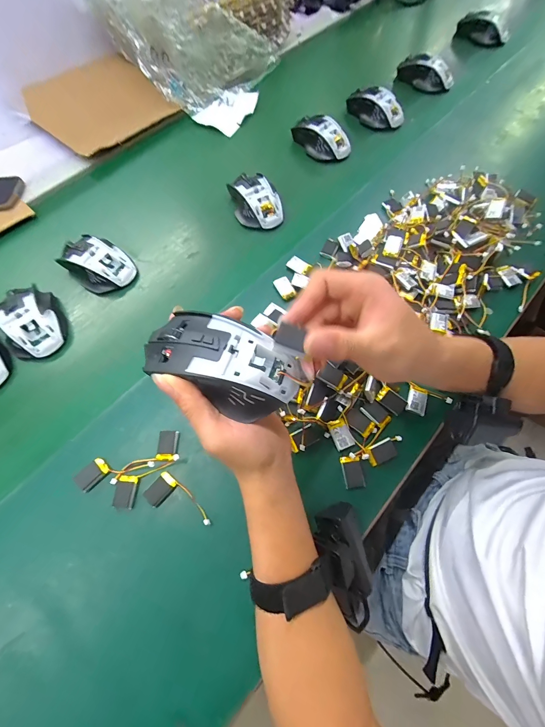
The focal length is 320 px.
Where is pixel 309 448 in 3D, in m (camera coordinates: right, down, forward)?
(0.041, 0.094, 0.347)

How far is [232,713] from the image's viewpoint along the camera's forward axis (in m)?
0.26

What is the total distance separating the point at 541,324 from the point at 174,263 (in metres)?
0.93

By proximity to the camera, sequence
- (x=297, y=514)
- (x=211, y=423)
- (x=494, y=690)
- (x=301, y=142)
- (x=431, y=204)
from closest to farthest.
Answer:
(x=211, y=423) < (x=297, y=514) < (x=494, y=690) < (x=431, y=204) < (x=301, y=142)

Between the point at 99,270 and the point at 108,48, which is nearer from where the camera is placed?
the point at 99,270

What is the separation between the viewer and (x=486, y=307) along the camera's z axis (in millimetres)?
420

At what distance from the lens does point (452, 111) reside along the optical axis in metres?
0.62

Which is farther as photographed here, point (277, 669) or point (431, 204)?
point (431, 204)

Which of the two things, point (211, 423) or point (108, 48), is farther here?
point (108, 48)

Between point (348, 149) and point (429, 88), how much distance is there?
293 millimetres

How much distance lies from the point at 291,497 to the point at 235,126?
0.70m

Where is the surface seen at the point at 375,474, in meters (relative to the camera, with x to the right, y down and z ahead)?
(0.111, 0.119, 0.338)

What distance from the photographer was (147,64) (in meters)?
0.61

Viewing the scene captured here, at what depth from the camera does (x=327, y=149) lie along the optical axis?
1.854 ft

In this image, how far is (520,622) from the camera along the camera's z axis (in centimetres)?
25.9

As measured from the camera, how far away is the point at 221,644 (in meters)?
0.28

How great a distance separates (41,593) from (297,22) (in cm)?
124.5

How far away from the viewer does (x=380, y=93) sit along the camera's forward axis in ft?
1.99

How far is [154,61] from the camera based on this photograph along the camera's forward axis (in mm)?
615

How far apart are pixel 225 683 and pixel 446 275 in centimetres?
51.2

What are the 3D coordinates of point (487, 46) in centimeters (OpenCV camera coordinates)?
(52.1, -76.3, 76.1)

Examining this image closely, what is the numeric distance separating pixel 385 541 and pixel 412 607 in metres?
0.07

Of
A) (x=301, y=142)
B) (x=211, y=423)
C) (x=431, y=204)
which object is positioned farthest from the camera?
(x=301, y=142)
